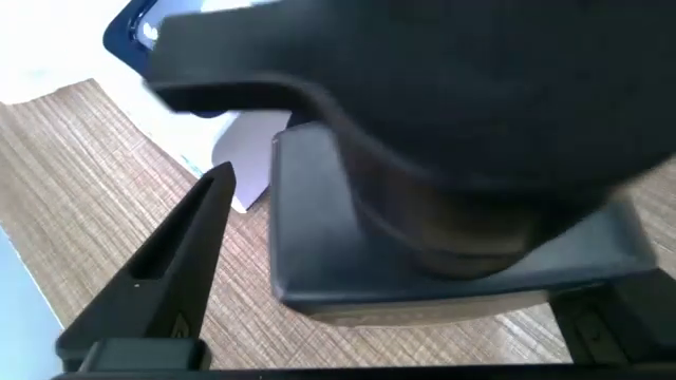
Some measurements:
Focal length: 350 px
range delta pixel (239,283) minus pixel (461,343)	0.02 meters
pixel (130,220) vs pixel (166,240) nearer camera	Pixel (166,240)
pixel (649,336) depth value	0.06 meters
